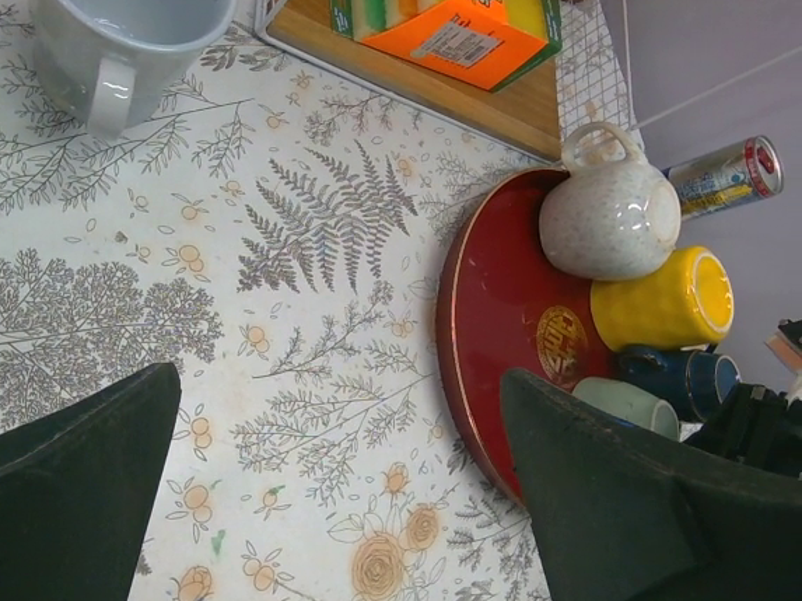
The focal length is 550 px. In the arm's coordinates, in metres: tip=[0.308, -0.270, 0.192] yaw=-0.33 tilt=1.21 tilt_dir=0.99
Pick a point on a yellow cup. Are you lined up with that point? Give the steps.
Yellow cup: at (669, 300)
Spot straight below the gripper: (158, 414)
Offset right in the picture ~ 0.373 m
Offset up in the picture ~ 0.103 m
Picture right, in the arm's axes = (cos(yaw), sin(yaw)) = (cos(-0.33), sin(-0.33)) = (0.946, -0.324)
Picture up, in the arm's axes = (-sin(yaw), cos(yaw)) = (0.324, 0.946)
Move = offset right * picture right + offset up * picture up = 0.373 * (0.946, -0.324) + 0.103 * (0.324, 0.946) = (0.386, -0.023) m
Goal = tip + move = (0.308, -0.270) + (0.386, -0.023) = (0.694, -0.293) m
Length of the move = sqrt(0.386**2 + (-0.023)**2) = 0.387 m
Lined up (within 0.02 m)? 0.387 >= 0.02, so no
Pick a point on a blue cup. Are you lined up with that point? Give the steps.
Blue cup: at (690, 377)
Spot straight below the gripper: (158, 414)
Offset right in the picture ~ 0.405 m
Offset up in the picture ~ 0.044 m
Picture right, in the arm's axes = (cos(yaw), sin(yaw)) = (cos(-0.33), sin(-0.33)) = (0.946, -0.324)
Picture up, in the arm's axes = (-sin(yaw), cos(yaw)) = (0.324, 0.946)
Move = offset right * picture right + offset up * picture up = 0.405 * (0.946, -0.324) + 0.044 * (0.324, 0.946) = (0.397, -0.090) m
Goal = tip + move = (0.308, -0.270) + (0.397, -0.090) = (0.705, -0.360) m
Length of the move = sqrt(0.397**2 + (-0.090)**2) = 0.407 m
Lined up (within 0.02 m)? 0.407 >= 0.02, so no
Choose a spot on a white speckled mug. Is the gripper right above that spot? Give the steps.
White speckled mug: at (606, 216)
Spot straight below the gripper: (158, 414)
Offset right in the picture ~ 0.293 m
Offset up in the picture ~ 0.155 m
Picture right, in the arm's axes = (cos(yaw), sin(yaw)) = (cos(-0.33), sin(-0.33)) = (0.946, -0.324)
Picture up, in the arm's axes = (-sin(yaw), cos(yaw)) = (0.324, 0.946)
Move = offset right * picture right + offset up * picture up = 0.293 * (0.946, -0.324) + 0.155 * (0.324, 0.946) = (0.327, 0.052) m
Goal = tip + move = (0.308, -0.270) + (0.327, 0.052) = (0.635, -0.218) m
Length of the move = sqrt(0.327**2 + 0.052**2) = 0.331 m
Lined up (within 0.02 m)? 0.331 >= 0.02, so no
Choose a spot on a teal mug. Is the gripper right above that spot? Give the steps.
Teal mug: at (623, 404)
Spot straight below the gripper: (158, 414)
Offset right in the picture ~ 0.348 m
Offset up in the picture ~ 0.021 m
Picture right, in the arm's axes = (cos(yaw), sin(yaw)) = (cos(-0.33), sin(-0.33)) = (0.946, -0.324)
Picture up, in the arm's axes = (-sin(yaw), cos(yaw)) = (0.324, 0.946)
Move = offset right * picture right + offset up * picture up = 0.348 * (0.946, -0.324) + 0.021 * (0.324, 0.946) = (0.336, -0.093) m
Goal = tip + move = (0.308, -0.270) + (0.336, -0.093) = (0.644, -0.363) m
Length of the move = sqrt(0.336**2 + (-0.093)**2) = 0.349 m
Lined up (within 0.02 m)? 0.349 >= 0.02, so no
